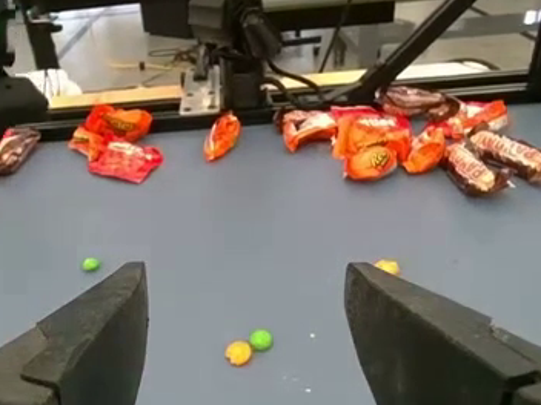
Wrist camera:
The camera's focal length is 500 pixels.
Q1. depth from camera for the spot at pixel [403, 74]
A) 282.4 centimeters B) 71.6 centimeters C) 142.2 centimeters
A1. B)

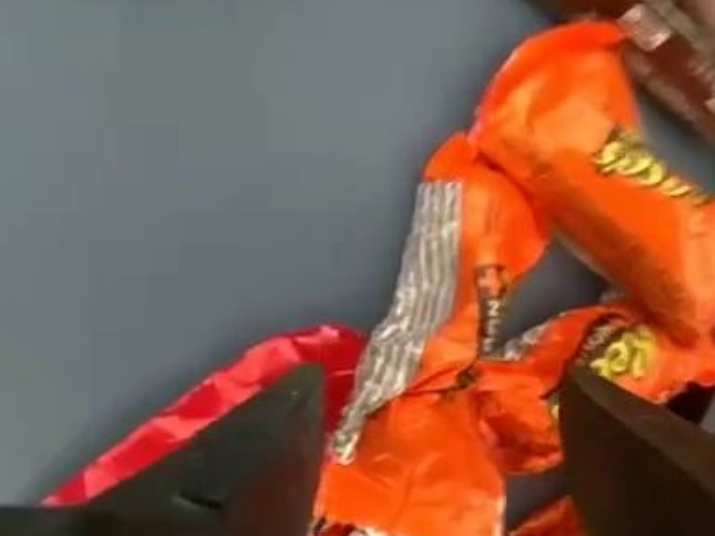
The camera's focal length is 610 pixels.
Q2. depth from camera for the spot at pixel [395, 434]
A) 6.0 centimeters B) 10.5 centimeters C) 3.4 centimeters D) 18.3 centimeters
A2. B)

